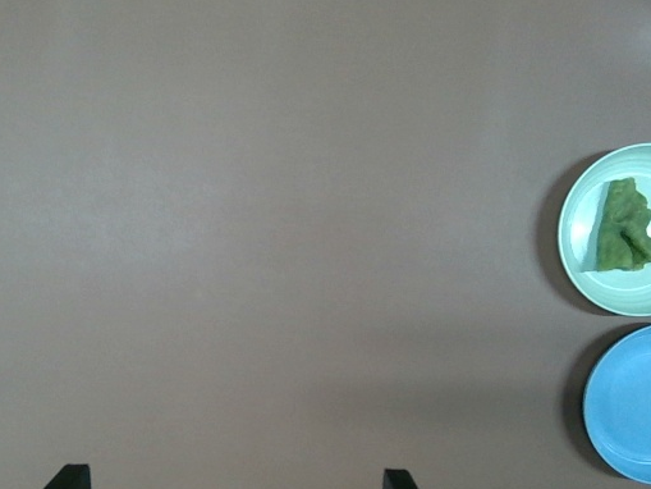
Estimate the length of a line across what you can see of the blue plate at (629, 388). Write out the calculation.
Physical size ≈ 17.2 cm
Opposite edges: (628, 336), (628, 476)
Apparent size = 476 − 336 = 140 px
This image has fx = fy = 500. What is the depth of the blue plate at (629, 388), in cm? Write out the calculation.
Distance from the camera = focal length × physical size ÷ apparent size = 500 × 17.2 ÷ 140 = 61.4 cm
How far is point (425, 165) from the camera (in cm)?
58.9
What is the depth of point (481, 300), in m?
0.601
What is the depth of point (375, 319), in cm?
60.4
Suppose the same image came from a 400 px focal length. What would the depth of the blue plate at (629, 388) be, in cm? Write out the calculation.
Distance from the camera = focal length × physical size ÷ apparent size = 400 × 17.2 ÷ 140 = 49.1 cm
